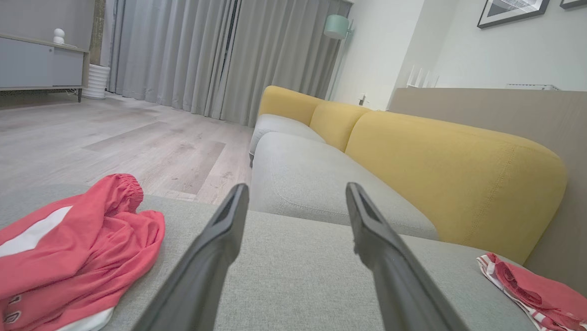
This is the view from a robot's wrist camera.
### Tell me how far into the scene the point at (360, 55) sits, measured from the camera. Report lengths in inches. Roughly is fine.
The camera is 106in from the point at (360, 55).

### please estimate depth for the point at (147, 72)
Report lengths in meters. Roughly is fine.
Somewhere near 3.23m.

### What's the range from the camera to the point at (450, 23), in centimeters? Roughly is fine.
Close to 181cm.

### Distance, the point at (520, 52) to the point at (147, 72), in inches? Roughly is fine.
Just about 148in.

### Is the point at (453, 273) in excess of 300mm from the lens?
Yes.

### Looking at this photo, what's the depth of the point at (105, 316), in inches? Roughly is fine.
I'd say 7in.

